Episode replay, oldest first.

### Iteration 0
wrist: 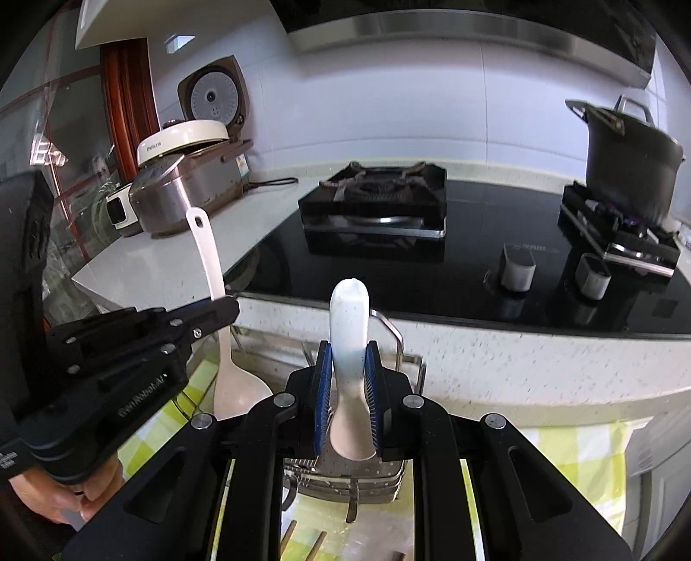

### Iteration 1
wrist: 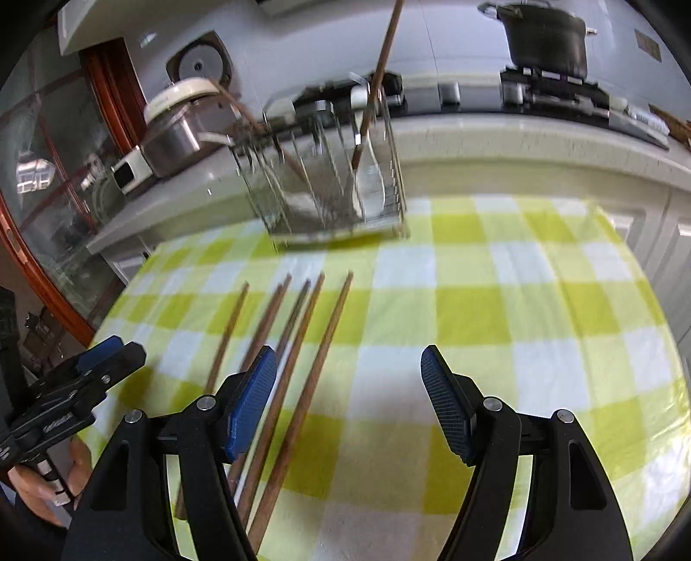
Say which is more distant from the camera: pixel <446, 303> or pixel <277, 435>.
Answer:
The farther one is pixel <446, 303>.
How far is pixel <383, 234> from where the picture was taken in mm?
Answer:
Roughly 289 mm.
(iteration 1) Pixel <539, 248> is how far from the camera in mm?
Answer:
214 mm.
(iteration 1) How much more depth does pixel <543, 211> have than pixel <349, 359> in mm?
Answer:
About 59 mm further away.
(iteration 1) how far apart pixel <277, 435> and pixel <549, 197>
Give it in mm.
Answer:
Straight line: 401 mm.
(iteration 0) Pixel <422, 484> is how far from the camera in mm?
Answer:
Around 44 mm.
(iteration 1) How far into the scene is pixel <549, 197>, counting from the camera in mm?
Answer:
That's 265 mm.
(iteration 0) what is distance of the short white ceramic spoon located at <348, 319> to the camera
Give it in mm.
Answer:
113 mm from the camera.
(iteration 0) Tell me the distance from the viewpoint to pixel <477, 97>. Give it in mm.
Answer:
Close to 461 mm.
